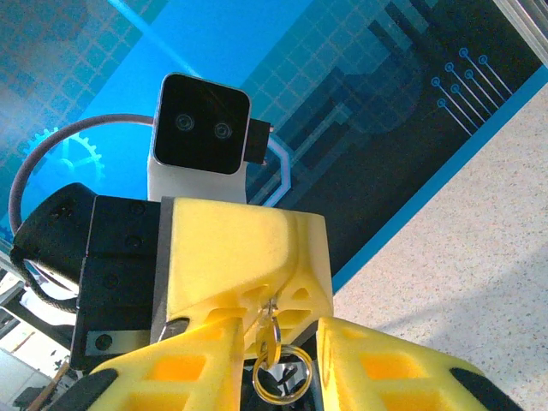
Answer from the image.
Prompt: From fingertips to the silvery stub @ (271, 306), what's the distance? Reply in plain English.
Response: approx 1.0 centimetres

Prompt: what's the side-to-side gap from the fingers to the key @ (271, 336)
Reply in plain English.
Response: Estimate: 0.3 centimetres to the left.

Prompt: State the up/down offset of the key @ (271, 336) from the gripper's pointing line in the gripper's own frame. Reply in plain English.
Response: Offset is 0.4 centimetres down.

